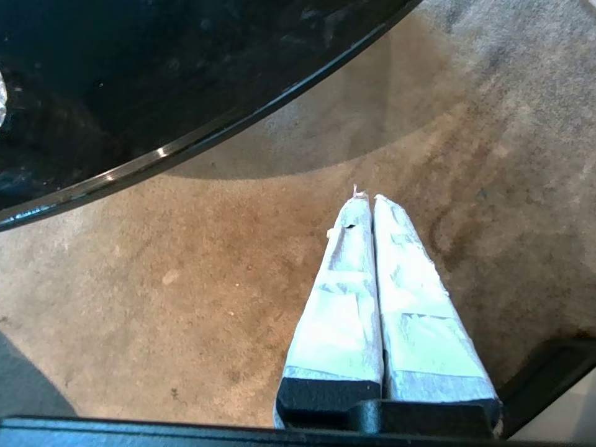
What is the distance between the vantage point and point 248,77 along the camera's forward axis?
17.6 cm

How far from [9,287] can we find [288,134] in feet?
1.633

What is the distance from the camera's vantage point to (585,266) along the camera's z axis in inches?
22.00

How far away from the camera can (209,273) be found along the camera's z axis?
2.051 feet

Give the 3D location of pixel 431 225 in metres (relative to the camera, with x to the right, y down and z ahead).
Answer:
(0.202, 0.003, 0.591)

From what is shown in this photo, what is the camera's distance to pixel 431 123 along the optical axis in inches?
23.82

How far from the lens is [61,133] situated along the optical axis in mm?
182

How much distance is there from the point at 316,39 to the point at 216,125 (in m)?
0.057

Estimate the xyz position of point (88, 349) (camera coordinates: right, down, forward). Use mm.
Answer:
(-319, 193, 637)

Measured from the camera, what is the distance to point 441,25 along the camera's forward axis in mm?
617

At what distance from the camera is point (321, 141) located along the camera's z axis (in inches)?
24.51

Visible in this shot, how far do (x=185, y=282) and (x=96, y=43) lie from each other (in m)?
0.479

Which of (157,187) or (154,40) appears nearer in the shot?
(154,40)

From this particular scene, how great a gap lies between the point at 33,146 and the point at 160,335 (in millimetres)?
497

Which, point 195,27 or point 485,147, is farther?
point 485,147

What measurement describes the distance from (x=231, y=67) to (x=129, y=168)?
0.061 metres

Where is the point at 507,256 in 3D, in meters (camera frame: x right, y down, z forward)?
(0.314, 0.050, 0.574)

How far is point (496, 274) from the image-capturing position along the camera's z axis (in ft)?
1.882

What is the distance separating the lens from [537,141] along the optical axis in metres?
0.583

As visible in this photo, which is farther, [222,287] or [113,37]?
[222,287]

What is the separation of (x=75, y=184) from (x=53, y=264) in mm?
562
